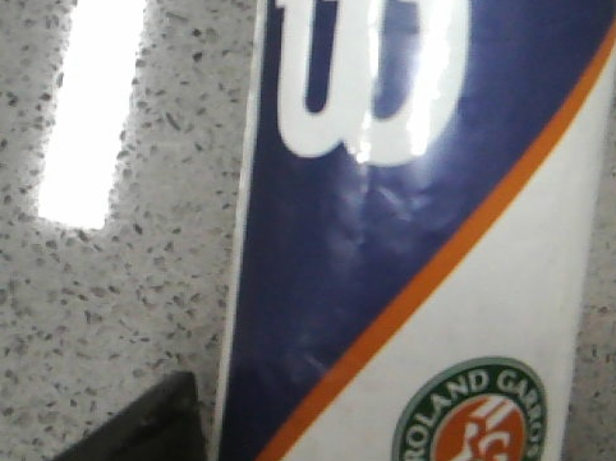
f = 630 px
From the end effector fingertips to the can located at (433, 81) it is 6 cm.
